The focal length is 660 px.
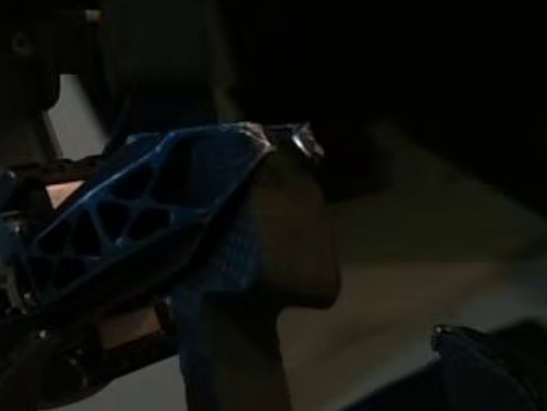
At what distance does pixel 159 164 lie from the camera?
0.366 feet

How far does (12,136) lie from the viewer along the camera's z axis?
207 mm

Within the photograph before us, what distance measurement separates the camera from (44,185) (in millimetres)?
150

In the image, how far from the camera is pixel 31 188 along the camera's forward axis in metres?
0.152

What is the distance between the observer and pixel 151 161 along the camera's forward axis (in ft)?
0.367

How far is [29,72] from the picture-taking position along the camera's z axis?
0.200 m

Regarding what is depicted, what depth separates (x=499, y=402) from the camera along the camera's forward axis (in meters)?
0.091

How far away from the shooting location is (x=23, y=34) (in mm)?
196
